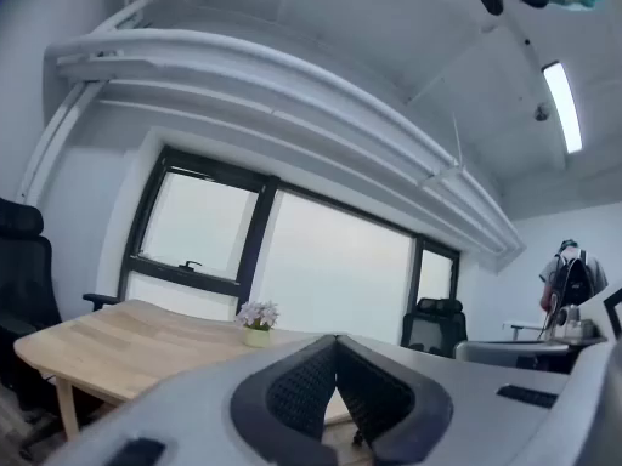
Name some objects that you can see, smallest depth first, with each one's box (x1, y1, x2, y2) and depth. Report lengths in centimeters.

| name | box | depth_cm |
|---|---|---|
| potted purple flower | [236, 301, 279, 348] | 71.8 |
| white ceiling pipe | [61, 63, 424, 184] | 91.6 |
| black framed window | [119, 147, 459, 342] | 120.4 |
| black mesh office chair | [401, 299, 468, 358] | 142.6 |

